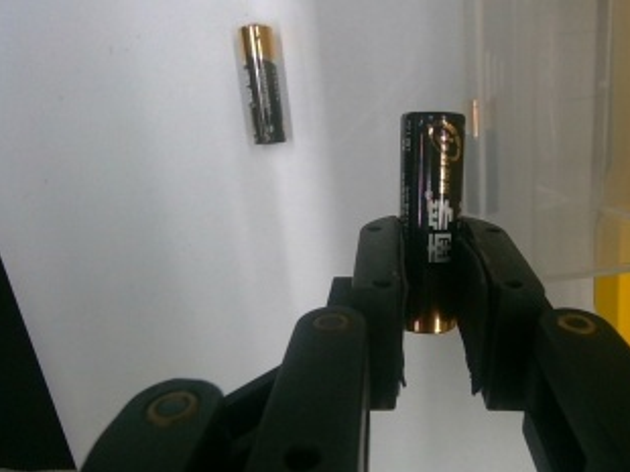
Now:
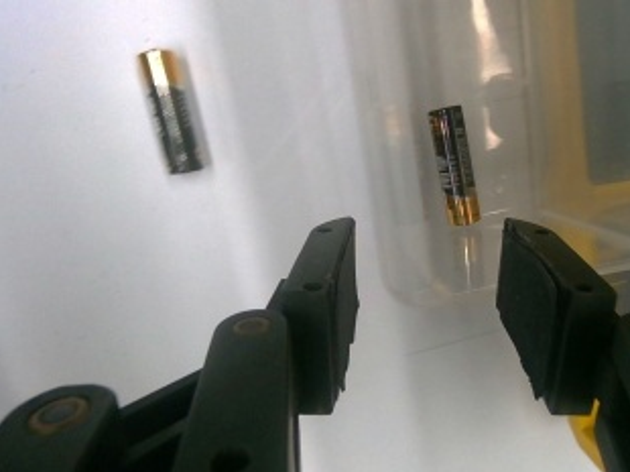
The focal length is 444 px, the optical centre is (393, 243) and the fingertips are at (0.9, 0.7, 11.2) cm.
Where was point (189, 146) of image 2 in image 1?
[277, 118]
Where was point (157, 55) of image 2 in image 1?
[256, 30]
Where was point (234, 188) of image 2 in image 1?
[312, 163]
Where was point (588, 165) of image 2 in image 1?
out of view
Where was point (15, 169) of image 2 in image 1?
[112, 128]
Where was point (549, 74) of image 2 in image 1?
[625, 77]
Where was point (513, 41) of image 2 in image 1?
[590, 44]
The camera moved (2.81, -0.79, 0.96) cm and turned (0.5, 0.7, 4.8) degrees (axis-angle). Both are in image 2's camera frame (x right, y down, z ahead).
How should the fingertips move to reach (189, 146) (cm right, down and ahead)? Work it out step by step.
Match in image 1: (277, 118)
Lens distortion: small
Corrected for the turn = (277, 118) rotated by (-0.5, -0.7, -4.8) degrees = (262, 132)
Disparity in x = 262 − 189 = 73 px
Pixels from centre = 262 − 393 = -131 px
Depth = (focal length × move right − pixels from centre × move ahead) / disparity = (444 × 2.81 − (-131) × 0.96) / 73 = (1247.64 − (-125.76)) / 73 = 1373.4 / 73 = 18.8 cm
Right of the camera = (x − centre x) × depth / focal length = (189 − 393) × 18.8 / 444 = -8.6 cm
Down from the camera = (y − centre y) × depth / focal length = (146 − 243) × 18.8 / 444 = -4.1 cm
From the fingertips = (right, down, depth) − fingertips = (-8.6, -4.1, 18.8) − (0.9, 0.7, 11.2) = (-9.5, -4.8, 7.6) cm
If I closed now, would that point be between the fingertips? no
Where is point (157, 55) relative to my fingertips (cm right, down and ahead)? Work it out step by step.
Match in image 1: (256, 30)
Lens distortion: small
Corrected for the turn = (256, 30) rotated by (-0.5, -0.7, -4.8) degrees = (233, 46)
Disparity in x = 233 − 157 = 76 px
Pixels from centre = 233 − 393 = -160 px
Depth = (focal length × move right − pixels from centre × move ahead) / disparity = (444 × 2.81 − (-160) × 0.96) / 76 = (1247.64 − (-153.6)) / 76 = 1401.24 / 76 = 18.4 cm
Right of the camera ≈ -9.9 cm
Down from the camera ≈ -7.9 cm
From the fingertips = (right, down, depth) − fingertips = (-9.9, -7.9, 18.4) − (0.9, 0.7, 11.2) = (-10.8, -8.6, 7.2) cm
If I closed now, would that point be between the fingertips? no
